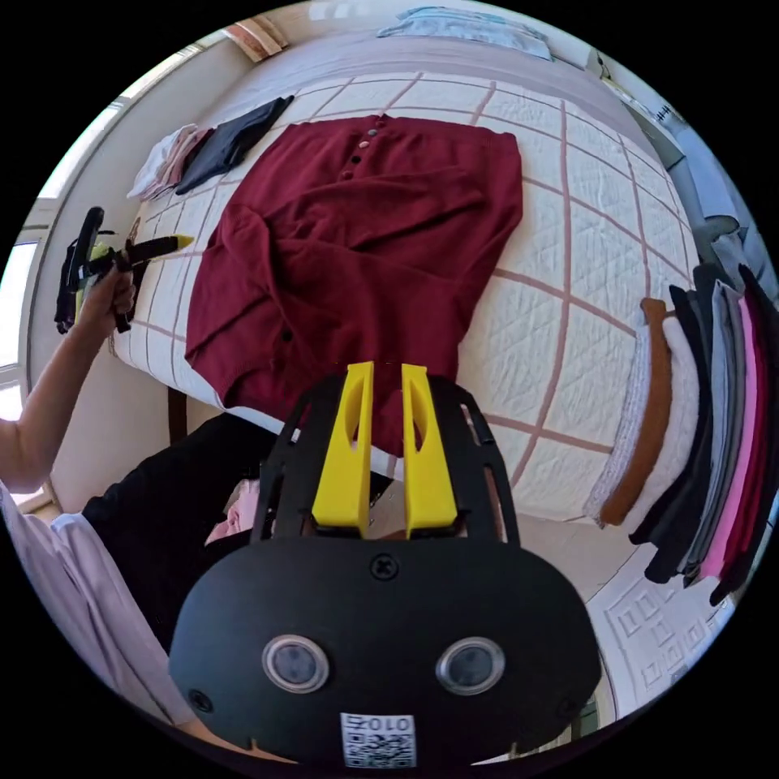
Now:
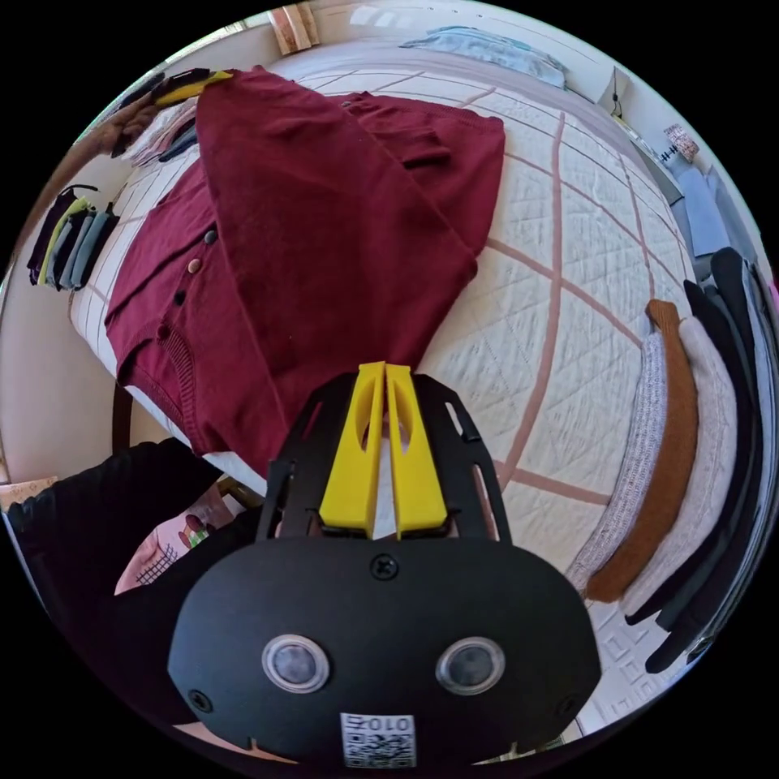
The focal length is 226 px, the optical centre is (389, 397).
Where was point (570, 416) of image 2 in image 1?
[576, 394]
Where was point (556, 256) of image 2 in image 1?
[566, 279]
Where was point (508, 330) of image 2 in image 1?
[532, 342]
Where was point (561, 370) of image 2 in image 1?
[569, 364]
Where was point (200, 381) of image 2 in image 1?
hidden
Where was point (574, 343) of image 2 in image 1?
[579, 344]
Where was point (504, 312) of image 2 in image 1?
[529, 330]
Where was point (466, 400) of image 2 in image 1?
[509, 390]
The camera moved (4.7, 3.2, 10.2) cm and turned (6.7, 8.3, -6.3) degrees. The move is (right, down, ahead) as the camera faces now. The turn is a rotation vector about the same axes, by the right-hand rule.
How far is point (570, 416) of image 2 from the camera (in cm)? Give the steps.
Same point in image 1: (576, 394)
Lens distortion: too large to triangulate
Depth by eye ≈ 15.1 cm
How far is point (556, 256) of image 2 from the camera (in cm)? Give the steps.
Same point in image 1: (566, 279)
Lens distortion: too large to triangulate
Depth by eye ≈ 15.1 cm
